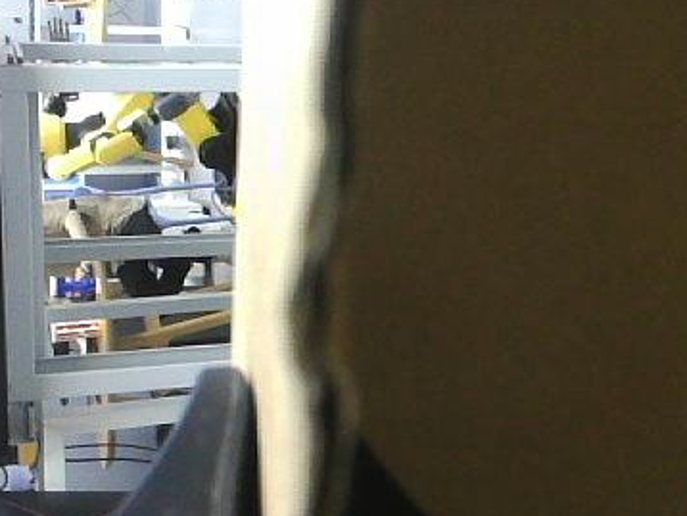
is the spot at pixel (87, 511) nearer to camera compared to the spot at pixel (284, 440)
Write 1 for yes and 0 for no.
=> 0
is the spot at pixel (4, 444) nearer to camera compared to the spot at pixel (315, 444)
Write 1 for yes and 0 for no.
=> 0
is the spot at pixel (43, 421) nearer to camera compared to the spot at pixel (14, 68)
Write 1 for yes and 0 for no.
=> 0
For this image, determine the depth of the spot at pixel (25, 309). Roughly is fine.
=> 6 feet
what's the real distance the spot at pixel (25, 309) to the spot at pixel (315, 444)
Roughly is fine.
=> 6 feet
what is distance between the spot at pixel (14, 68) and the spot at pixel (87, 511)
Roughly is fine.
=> 3 feet
